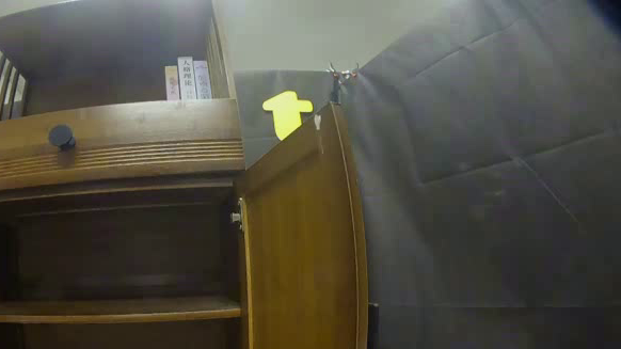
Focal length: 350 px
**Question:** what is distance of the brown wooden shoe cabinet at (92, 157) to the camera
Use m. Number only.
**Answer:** 0.360

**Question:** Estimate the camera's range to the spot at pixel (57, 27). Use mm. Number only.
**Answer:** 509

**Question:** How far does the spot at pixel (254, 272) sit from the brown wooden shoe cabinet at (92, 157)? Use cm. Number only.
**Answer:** 25.7

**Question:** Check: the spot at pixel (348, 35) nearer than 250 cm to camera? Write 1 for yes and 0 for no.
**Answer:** 1

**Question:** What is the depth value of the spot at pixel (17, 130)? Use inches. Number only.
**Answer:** 13.2

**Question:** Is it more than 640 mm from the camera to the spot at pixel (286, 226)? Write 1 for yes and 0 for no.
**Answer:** 0

